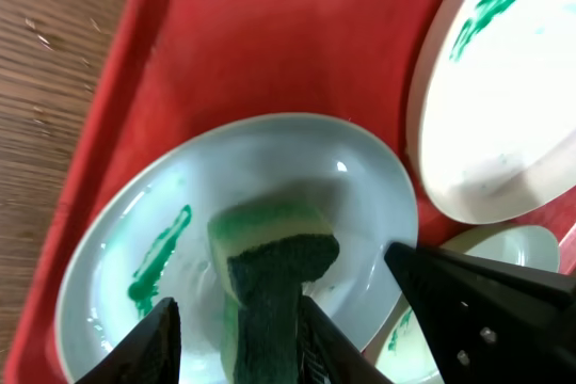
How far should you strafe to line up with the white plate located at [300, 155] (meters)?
right: 0.029 m
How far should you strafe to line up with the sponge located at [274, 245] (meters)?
right: 0.015 m
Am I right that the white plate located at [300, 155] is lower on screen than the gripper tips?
no
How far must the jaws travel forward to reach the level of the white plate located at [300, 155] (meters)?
0.079 m
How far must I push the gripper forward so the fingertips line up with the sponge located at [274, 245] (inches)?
1.7 in
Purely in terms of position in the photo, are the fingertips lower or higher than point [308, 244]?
lower
